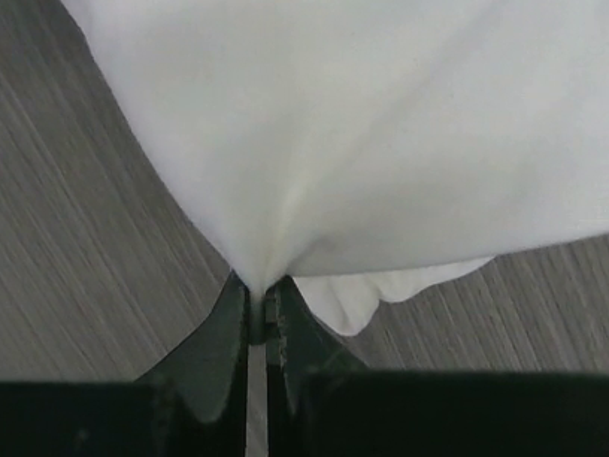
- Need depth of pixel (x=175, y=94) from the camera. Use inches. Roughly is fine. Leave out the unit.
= 6
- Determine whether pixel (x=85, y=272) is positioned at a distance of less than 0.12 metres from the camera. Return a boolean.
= false
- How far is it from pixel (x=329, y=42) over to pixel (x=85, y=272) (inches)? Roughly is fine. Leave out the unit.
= 7
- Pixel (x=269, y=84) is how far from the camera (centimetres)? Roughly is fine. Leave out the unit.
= 15
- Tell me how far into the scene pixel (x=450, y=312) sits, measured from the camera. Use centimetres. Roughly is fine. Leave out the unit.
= 24
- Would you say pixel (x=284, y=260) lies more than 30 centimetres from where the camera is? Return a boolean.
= false
